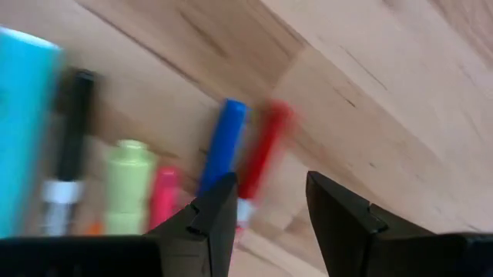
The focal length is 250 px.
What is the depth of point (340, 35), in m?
0.110
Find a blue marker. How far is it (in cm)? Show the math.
Position in the image: (225, 142)
Endpoints: (210, 145), (235, 153)
Size in pixels = √((235 − 210)² + (153 − 145)²) = 26 px
Real size ≈ 1.2 cm
Depth = focal length × real size ÷ size in pixels = 250 × 1.2 ÷ 26 = 11.5 cm
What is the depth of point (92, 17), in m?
0.100
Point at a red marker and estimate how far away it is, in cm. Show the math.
Position in the image: (165, 189)
Endpoints: (151, 196), (176, 201)
Size in pixels = √((176 − 151)² + (201 − 196)²) = 25 px
Real size ≈ 1.2 cm
Depth = focal length × real size ÷ size in pixels = 250 × 1.2 ÷ 25 = 12.0 cm
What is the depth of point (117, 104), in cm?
11.0
